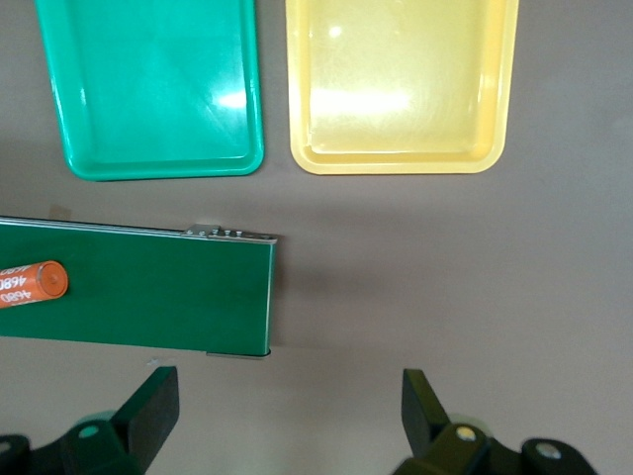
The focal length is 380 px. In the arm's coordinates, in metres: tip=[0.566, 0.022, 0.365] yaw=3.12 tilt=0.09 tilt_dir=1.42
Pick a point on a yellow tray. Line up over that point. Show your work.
Yellow tray: pixel (401, 81)
Where the gripper would land: (311, 228)
Gap right in the picture ≈ 0.114 m
Gap up in the picture ≈ 0.188 m
Picture right, in the arm's axes = (cos(yaw), sin(yaw)) = (cos(3.12), sin(3.12)) = (-1.000, 0.022)
Picture up, in the arm's axes = (-sin(yaw), cos(yaw)) = (-0.022, -1.000)
Move = gap right × picture right + gap up × picture up = 0.114 × (-1.000, 0.022) + 0.188 × (-0.022, -1.000) = (-0.118, -0.185) m
Target = tip + move = (0.566, 0.022) + (-0.118, -0.185) = (0.448, -0.163) m
Distance to move = √((-0.118)² + (-0.185)²) = 0.219 m
Lined up to begin with (within 0.02 m)? 0.219 ≥ 0.02, so no
